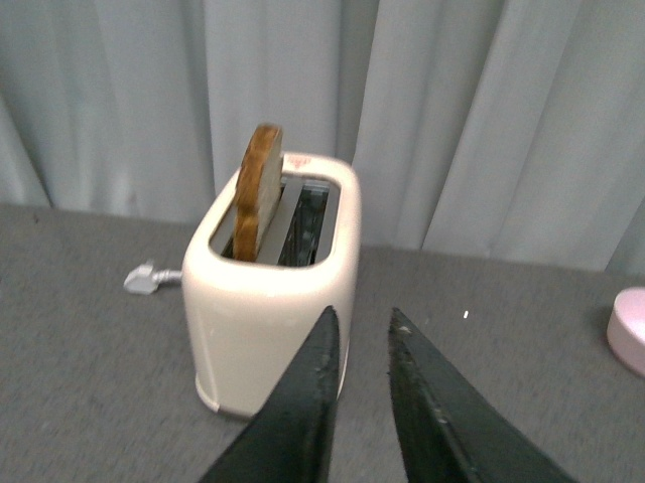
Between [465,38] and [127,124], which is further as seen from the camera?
[127,124]

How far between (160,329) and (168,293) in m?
0.060

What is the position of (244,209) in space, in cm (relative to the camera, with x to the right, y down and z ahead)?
(-5.3, -2.6, 27.4)

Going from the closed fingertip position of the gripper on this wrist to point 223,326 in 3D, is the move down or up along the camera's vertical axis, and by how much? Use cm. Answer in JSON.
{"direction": "down", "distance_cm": 3.9}

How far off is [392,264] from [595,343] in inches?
10.08

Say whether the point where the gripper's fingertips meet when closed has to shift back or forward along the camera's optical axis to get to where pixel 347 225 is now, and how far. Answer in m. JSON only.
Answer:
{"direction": "forward", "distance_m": 0.228}

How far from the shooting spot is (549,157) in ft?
1.657

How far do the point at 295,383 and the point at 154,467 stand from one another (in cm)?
31.6

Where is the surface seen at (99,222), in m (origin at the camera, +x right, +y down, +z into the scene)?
(-0.338, -0.037, 0.606)

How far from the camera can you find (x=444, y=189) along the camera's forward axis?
533mm

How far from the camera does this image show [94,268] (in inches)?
20.43

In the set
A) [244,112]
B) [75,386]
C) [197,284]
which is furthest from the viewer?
[244,112]

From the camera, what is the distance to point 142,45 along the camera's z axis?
1.572 feet

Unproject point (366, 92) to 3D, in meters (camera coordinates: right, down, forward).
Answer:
(0.052, -0.182, 0.470)

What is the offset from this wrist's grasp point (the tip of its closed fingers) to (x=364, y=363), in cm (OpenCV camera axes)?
(3.4, 10.2, 31.5)

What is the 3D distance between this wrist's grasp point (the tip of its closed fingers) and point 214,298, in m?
0.195

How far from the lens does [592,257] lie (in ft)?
1.912

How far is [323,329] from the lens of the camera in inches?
3.48

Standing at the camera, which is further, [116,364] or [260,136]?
[116,364]

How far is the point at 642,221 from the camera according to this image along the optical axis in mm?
554

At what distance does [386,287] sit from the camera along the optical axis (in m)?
0.520

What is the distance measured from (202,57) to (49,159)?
0.296 metres

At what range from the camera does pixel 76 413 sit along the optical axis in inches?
13.87

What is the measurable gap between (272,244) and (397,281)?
0.266 meters

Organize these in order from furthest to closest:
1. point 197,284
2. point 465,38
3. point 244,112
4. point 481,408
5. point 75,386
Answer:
point 244,112, point 465,38, point 75,386, point 197,284, point 481,408

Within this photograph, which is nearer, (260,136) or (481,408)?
(481,408)

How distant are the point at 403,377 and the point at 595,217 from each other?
59.1 centimetres
